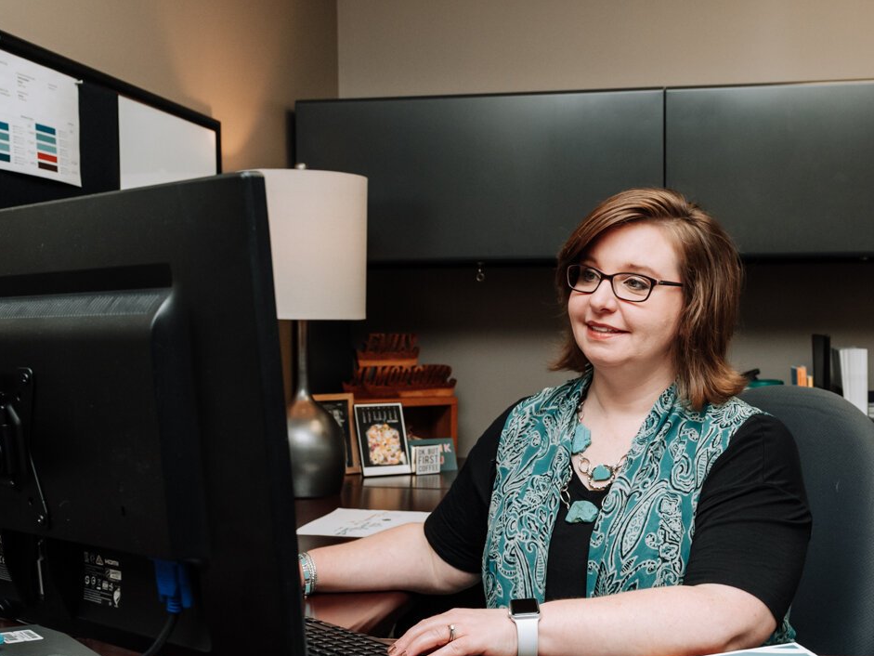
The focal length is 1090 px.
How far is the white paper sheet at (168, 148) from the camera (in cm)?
230.3
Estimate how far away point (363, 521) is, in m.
2.076
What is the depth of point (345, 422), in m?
2.934
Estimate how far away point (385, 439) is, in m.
2.924
